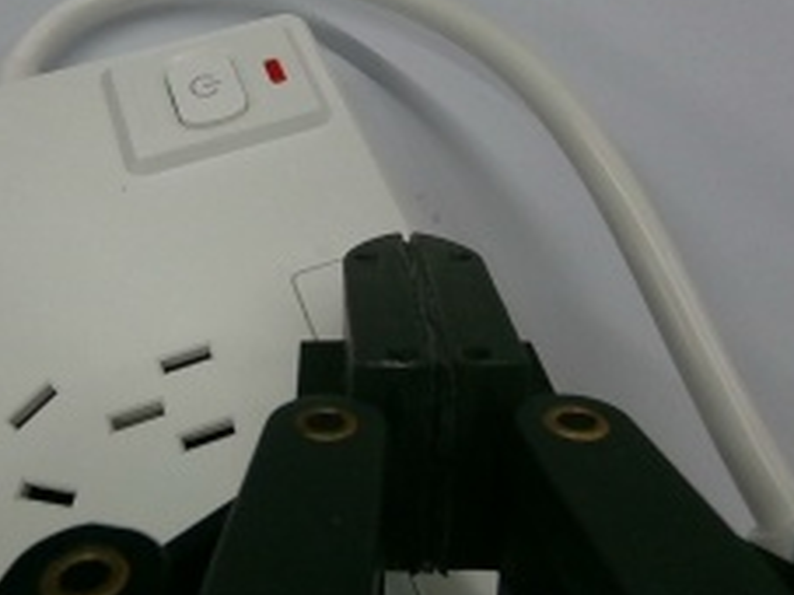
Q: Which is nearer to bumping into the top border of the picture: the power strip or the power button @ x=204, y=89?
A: The power button
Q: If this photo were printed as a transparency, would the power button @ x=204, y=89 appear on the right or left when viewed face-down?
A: Right
